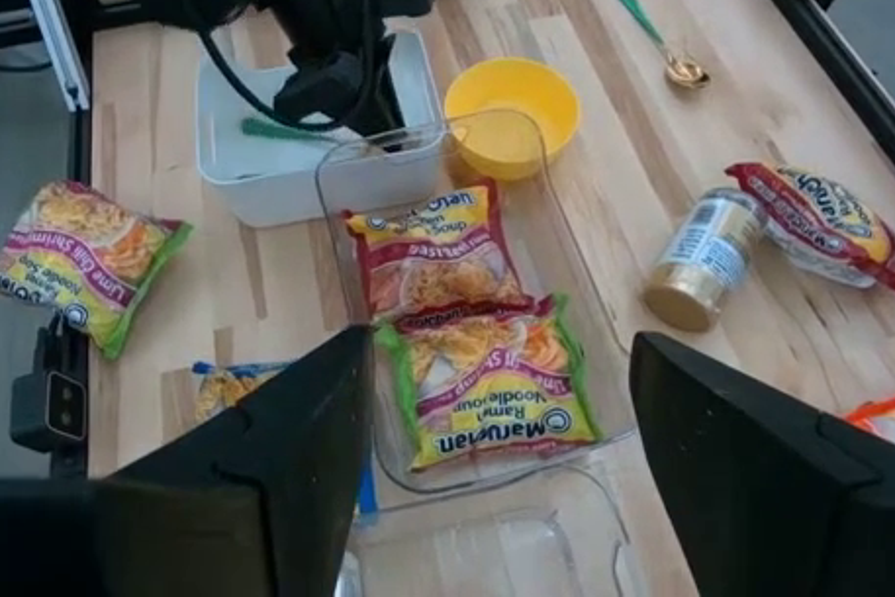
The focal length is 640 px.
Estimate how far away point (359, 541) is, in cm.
43.5
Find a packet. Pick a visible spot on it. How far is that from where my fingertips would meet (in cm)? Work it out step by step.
Where the fingertips would meet: at (509, 355), depth ≈ 10.9 cm
Packet: at (841, 243), depth ≈ 46.1 cm
Ahead = object depth − fingertip depth = 46.1 − 10.9 = 35.2 cm
Right of the fingertips ≈ 27.7 cm
Down from the fingertips ≈ -2.1 cm
Total distance = √(ahead² + right² + down²) = √(35.2² + 27.7² + (-2.1)²) = 44.8 cm
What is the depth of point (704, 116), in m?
0.614
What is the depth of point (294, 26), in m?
0.429
